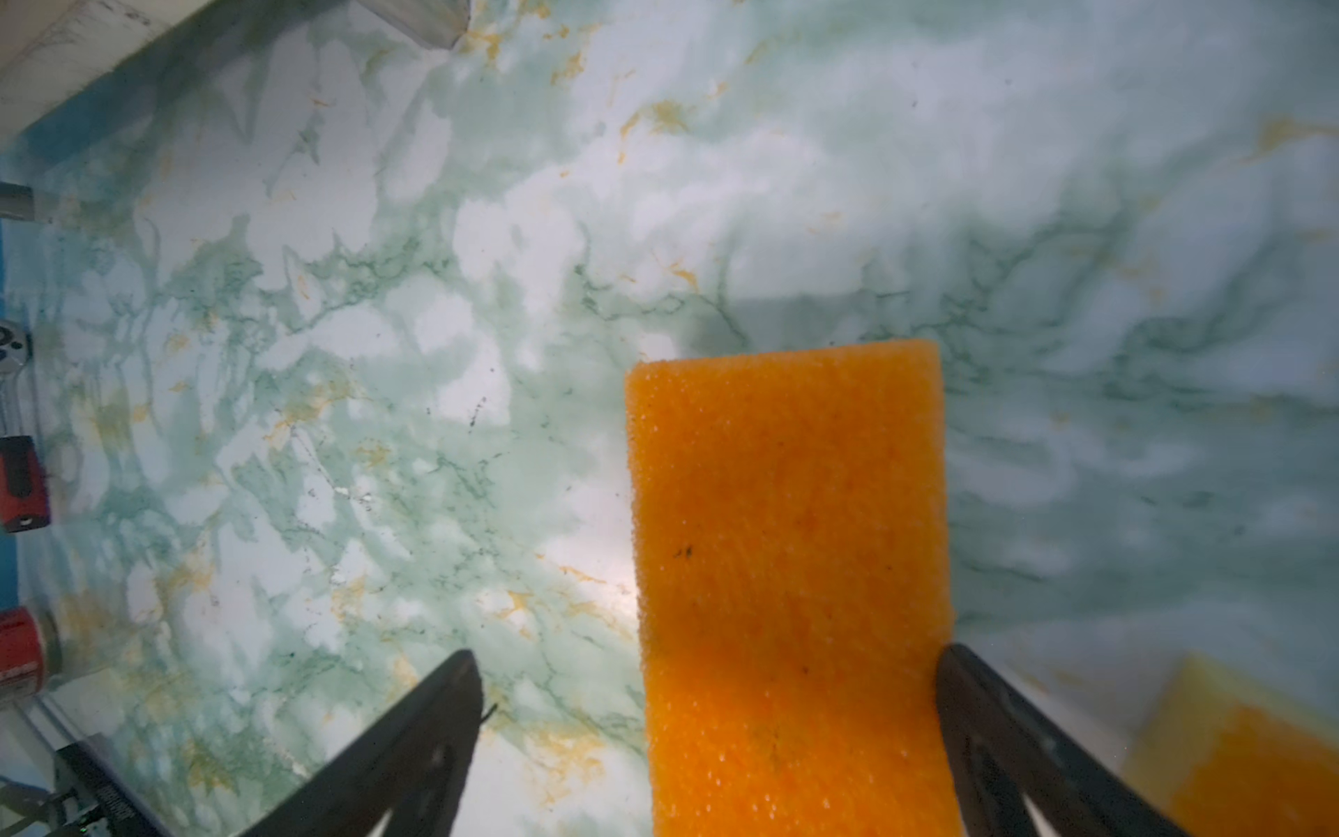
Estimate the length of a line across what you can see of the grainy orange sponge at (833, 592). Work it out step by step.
Physical size ≈ 6.0 cm
Endpoints: (639, 601), (948, 588)
Size in pixels = sqrt((948 - 639)^2 + (601 - 588)^2) = 309 px
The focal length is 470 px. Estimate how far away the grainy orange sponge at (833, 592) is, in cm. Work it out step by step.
Depth = focal length * physical size / size in pixels = 470 * 6.0 / 309 = 9.1 cm
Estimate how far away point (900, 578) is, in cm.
8.8
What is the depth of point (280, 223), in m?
0.212
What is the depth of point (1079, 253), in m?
0.094
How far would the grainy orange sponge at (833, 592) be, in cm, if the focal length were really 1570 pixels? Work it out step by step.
Depth = focal length * physical size / size in pixels = 1570 * 6.0 / 309 = 30.5 cm
